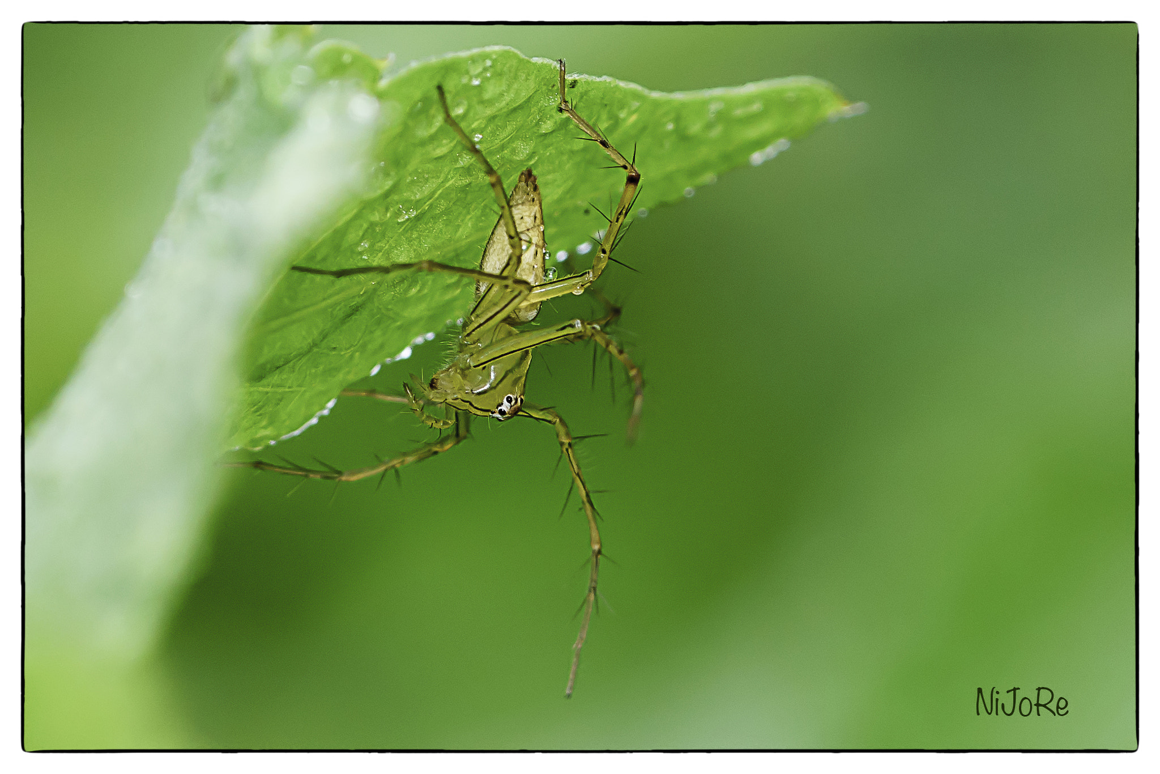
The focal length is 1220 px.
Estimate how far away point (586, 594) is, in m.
0.050
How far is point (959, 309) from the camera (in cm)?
5.4
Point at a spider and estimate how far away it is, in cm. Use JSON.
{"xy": [501, 333], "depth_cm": 4.3}
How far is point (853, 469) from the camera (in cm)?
5.5
